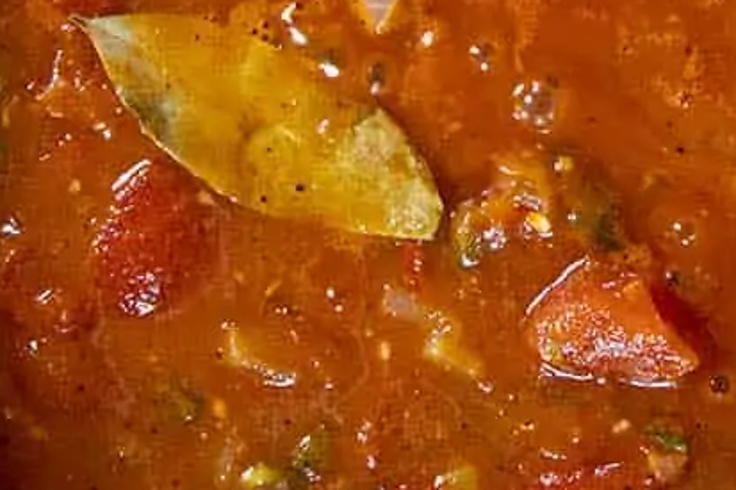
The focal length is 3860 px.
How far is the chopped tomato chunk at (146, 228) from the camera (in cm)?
62.8
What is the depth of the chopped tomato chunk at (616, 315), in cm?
62.6
